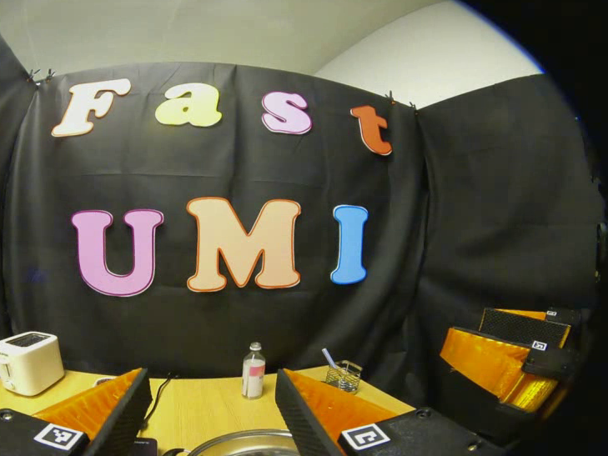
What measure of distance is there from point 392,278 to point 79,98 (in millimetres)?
1362

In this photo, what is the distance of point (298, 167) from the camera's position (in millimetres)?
849

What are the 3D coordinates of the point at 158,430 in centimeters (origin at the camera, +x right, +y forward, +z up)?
(-26.2, 34.8, -49.2)

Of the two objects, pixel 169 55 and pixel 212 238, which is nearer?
pixel 212 238

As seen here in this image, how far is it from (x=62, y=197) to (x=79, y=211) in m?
0.09

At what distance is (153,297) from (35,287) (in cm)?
43.1

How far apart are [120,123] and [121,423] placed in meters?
0.93

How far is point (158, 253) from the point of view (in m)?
0.67

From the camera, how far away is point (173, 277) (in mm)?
675

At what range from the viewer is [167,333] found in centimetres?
65.0

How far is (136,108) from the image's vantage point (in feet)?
2.26

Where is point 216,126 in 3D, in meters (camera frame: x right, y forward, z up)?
(-0.254, 0.772, 0.378)

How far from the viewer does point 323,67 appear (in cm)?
179.7

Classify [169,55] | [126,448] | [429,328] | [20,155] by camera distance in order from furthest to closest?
1. [169,55]
2. [429,328]
3. [20,155]
4. [126,448]

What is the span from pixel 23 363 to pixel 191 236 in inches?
24.21

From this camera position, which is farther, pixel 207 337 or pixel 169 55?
pixel 169 55

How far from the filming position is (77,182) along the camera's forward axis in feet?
1.95

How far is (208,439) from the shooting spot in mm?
361

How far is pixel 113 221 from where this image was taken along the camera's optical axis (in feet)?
2.07

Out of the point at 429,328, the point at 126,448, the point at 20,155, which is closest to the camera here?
the point at 126,448

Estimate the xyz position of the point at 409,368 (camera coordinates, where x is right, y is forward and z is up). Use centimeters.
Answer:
(50.7, 93.9, -63.2)

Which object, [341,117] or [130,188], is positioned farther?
[341,117]

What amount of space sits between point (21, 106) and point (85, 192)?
0.58 metres
